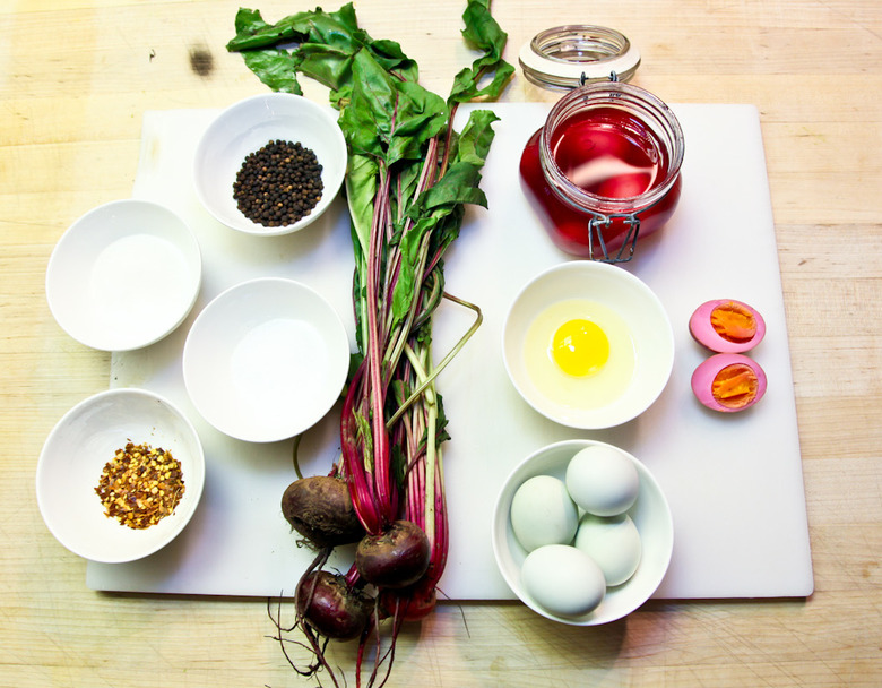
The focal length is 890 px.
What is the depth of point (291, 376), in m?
0.643
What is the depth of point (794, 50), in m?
0.706
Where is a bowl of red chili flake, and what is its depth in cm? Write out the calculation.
Pixel: (120, 476)
Opposite edges: (70, 549), (170, 402)
Size in the image = √((170 - 70)² + (549 - 402)²) = 178 px
Physical size ≈ 12.6 cm
Distance = focal length · physical size / size in the image = 890 · 12.6 / 178 = 63.0 cm
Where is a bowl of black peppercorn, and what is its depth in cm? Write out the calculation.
Pixel: (270, 164)
Opposite edges: (199, 197), (340, 130)
Size in the image = √((340 - 199)² + (197 - 130)²) = 156 px
Physical size ≈ 11.7 cm
Distance = focal length · physical size / size in the image = 890 · 11.7 / 156 = 66.8 cm
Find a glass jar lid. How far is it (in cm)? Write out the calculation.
Pixel: (578, 57)
Opposite edges: (519, 59), (639, 53)
Size in the image = √((639 - 519)² + (59 - 53)²) = 120 px
Physical size ≈ 9.0 cm
Distance = focal length · physical size / size in the image = 890 · 9.0 / 120 = 66.8 cm
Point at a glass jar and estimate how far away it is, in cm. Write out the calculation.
Pixel: (604, 168)
Opposite edges: (586, 256), (624, 84)
Size in the image = √((624 - 586)² + (256 - 84)²) = 176 px
Physical size ≈ 12.3 cm
Distance = focal length · physical size / size in the image = 890 · 12.3 / 176 = 62.2 cm
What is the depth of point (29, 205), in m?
0.706
